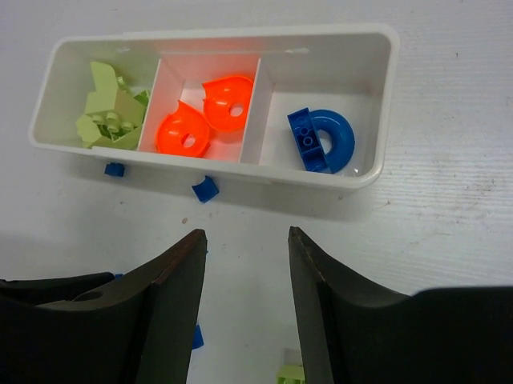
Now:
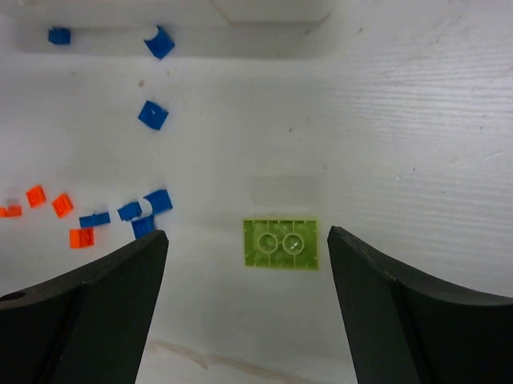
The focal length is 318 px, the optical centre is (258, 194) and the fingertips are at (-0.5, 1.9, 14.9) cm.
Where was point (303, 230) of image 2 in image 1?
out of view
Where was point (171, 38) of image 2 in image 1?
[217, 186]
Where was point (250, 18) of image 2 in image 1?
[291, 184]
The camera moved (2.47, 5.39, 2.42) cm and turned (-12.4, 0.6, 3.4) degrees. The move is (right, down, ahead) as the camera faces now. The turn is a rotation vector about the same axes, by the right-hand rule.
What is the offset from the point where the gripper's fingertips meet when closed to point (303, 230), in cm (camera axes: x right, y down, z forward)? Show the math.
Same point in image 1: out of view, so can't triangulate
Estimated depth: about 19.0 cm
Right of the camera = (x - centre x) * depth / focal length = (303 - 258) * 19.0 / 318 = 2.7 cm
Down from the camera = (y - centre y) * depth / focal length = (230 - 194) * 19.0 / 318 = 2.2 cm
From the fingertips = (right, down, depth) - fingertips = (2.7, 2.2, 19.0) - (-0.5, 1.9, 14.9) = (3.2, 0.3, 4.1) cm
Between the fingers? no
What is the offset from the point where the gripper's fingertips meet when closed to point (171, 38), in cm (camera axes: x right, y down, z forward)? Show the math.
Same point in image 1: (217, 186)
Lens distortion: small
Corrected for the turn = (217, 186) rotated by (12.4, -0.6, -3.4) degrees = (210, 118)
Disparity in y = 118 - 38 = 80 px
Pixels from centre = 118 - 194 = -76 px
Depth = (focal length * move down - pixels from centre * move ahead) / disparity = (318 * 5.39 - (-76) * 2.42) / 80 = (1714.02 - (-183.92)) / 80 = 1897.94 / 80 = 23.7 cm
Right of the camera = (x - centre x) * depth / focal length = (171 - 258) * 23.7 / 318 = -6.5 cm
Down from the camera = (y - centre y) * depth / focal length = (38 - 194) * 23.7 / 318 = -11.6 cm
From the fingertips = (right, down, depth) - fingertips = (-6.5, -11.6, 23.7) - (-0.5, 1.9, 14.9) = (-6.0, -13.5, 8.8) cm
Between the fingers? no
